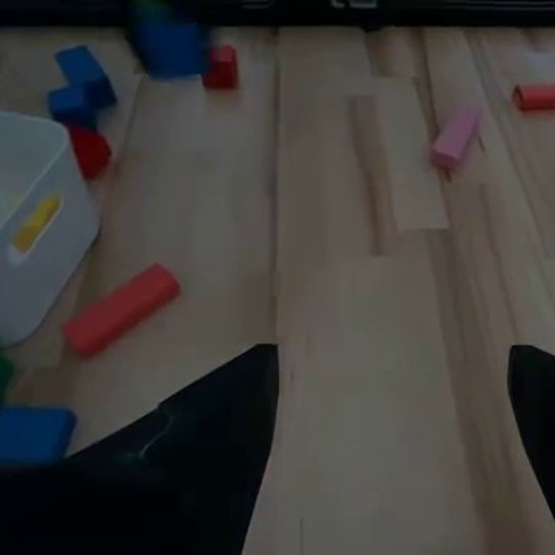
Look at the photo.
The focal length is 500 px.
<question>In the robot's view, is the red block @ (148, 292) narrower than 64 millimetres?</question>
<answer>yes</answer>
<question>To end up at the red block @ (148, 292), should the blue block @ (8, 437) be nudged left or right?</question>
<answer>right</answer>
<question>Does the blue block @ (8, 437) need to move down or up in the image so that it reaches the red block @ (148, 292)?</question>
<answer>up</answer>
